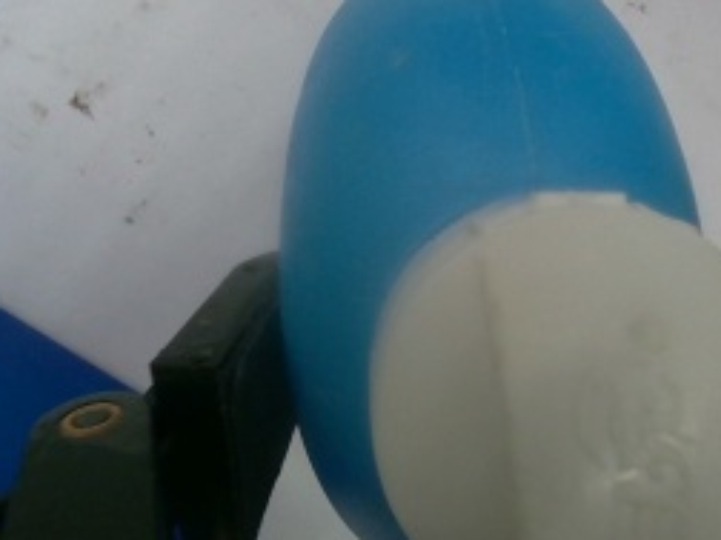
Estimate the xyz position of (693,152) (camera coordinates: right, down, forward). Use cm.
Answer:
(13.0, -4.6, 22.8)

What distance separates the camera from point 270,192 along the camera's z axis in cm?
23.0

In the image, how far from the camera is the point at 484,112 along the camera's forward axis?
60mm

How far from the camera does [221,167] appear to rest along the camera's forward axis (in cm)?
22.9

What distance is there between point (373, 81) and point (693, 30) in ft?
0.688

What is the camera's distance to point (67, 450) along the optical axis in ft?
0.222

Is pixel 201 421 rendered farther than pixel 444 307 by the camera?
Yes

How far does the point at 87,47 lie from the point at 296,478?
173mm

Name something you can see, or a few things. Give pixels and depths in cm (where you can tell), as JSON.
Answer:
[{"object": "white cap", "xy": [585, 392]}, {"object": "bottle", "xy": [484, 121], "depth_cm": 6.0}]

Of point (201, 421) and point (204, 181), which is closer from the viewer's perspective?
point (201, 421)

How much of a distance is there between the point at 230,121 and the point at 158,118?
2.5cm

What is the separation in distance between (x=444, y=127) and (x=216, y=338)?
1.52 inches

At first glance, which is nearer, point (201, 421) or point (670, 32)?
point (201, 421)

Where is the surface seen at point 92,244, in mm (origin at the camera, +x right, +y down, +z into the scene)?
(-94, -9, 233)

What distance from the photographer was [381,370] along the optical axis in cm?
4.0

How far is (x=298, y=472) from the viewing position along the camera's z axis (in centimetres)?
24.5

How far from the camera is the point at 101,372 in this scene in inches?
9.33

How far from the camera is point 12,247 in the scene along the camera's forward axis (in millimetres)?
233
